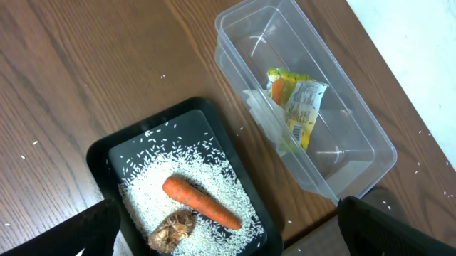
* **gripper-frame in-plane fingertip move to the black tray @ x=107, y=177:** left: 17.8 centimetres; down: 13.9 centimetres
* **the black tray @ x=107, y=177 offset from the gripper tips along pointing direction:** 19.8 centimetres
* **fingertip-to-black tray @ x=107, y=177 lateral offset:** left: 17.8 centimetres
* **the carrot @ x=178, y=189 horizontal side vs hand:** left
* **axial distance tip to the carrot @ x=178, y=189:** 18.8 centimetres
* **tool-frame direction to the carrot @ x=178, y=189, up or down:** down
